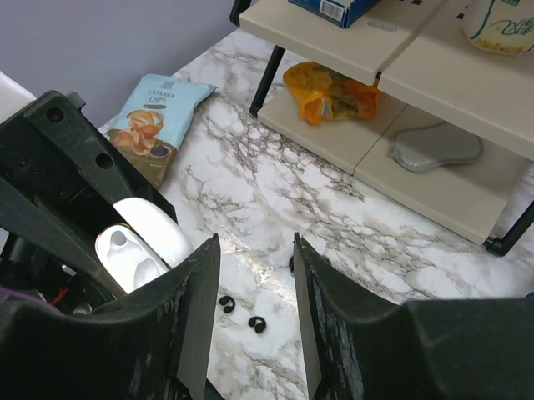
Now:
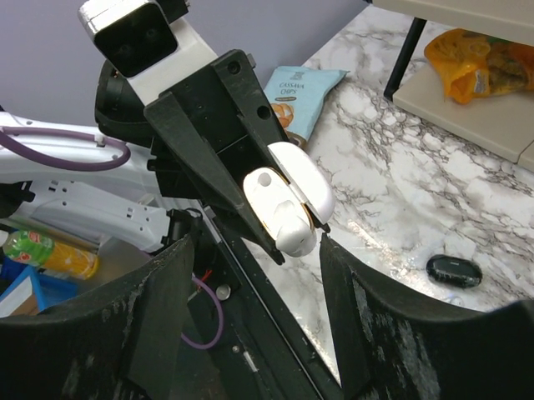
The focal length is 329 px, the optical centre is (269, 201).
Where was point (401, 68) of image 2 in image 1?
[264, 90]
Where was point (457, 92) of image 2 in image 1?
[309, 114]
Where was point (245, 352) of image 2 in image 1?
hidden
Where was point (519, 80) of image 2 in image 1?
[352, 109]
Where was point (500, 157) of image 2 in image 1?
[341, 169]
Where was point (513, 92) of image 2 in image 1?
[348, 118]
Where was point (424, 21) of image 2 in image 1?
[283, 50]
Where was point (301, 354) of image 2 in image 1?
hidden
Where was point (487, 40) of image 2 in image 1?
[330, 74]
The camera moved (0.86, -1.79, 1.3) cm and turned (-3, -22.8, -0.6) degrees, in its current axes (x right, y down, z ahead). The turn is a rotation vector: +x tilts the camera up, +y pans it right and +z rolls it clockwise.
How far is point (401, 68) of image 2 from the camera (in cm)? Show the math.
Same point in image 1: (264, 90)
Lens distortion: small
Corrected for the turn = (264, 90) rotated by (3, 22.8, 0.6) degrees = (404, 61)
Disparity in y = 61 - 68 = -7 px, too small to triangulate
Depth by eye: about 59.3 cm
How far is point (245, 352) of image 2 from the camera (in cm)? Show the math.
Same point in image 1: hidden, so can't triangulate
Depth by eye: about 53.3 cm
